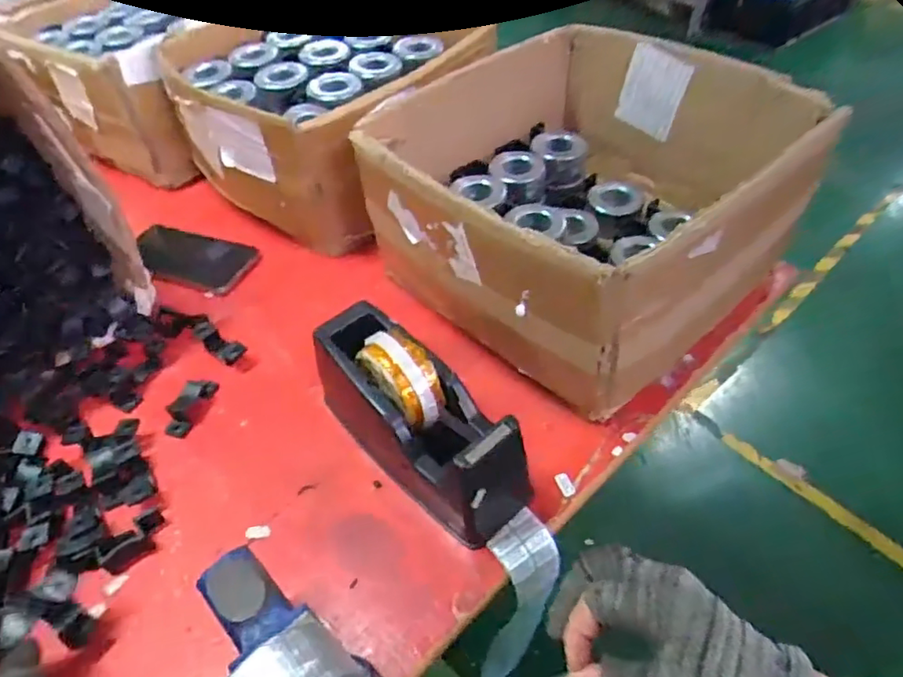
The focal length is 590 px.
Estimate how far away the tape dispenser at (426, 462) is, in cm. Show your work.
Edge pixels: (321, 323), (520, 511)
True size ≈ 21.8 cm
Size in pixels = √((520 − 321)² + (511 − 323)²) = 274 px
Distance from the camera = focal length × true size / size in pixels = 590 × 21.8 / 274 = 46.9 cm
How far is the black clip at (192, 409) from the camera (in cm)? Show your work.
Edge pixels: (209, 380), (167, 434)
True size ≈ 6.4 cm
Size in pixels = √((209 − 167)² + (434 − 380)²) = 68 px
Distance from the camera = focal length × true size / size in pixels = 590 × 6.4 / 68 = 55.5 cm
